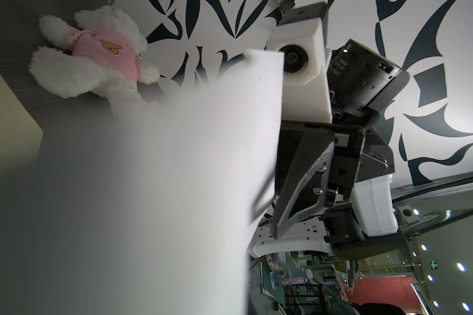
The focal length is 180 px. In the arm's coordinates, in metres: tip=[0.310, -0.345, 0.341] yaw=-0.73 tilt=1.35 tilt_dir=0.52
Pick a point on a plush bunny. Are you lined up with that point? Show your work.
Plush bunny: pixel (96, 61)
Where the gripper would land if lowered straight down: (23, 295)
Gap right in the image ≈ -0.101 m (measured in the arm's xy plane; from this camera angle, the point appears right of the landing spot)
Gap up in the image ≈ 0.343 m
Image right, in the arm's axes = (cos(yaw), sin(yaw)) = (cos(-0.73), sin(-0.73)) = (0.745, -0.667)
Image up, in the arm's axes = (-sin(yaw), cos(yaw)) = (0.667, 0.745)
Move = gap right * image right + gap up * image up = -0.101 * (0.745, -0.667) + 0.343 * (0.667, 0.745) = (0.154, 0.323) m
New position = tip + move = (0.310, -0.345) + (0.154, 0.323) = (0.464, -0.022) m
Distance to move = sqrt(0.154^2 + 0.323^2) = 0.358 m
Lined up (within 0.02 m)? 0.358 >= 0.02, so no
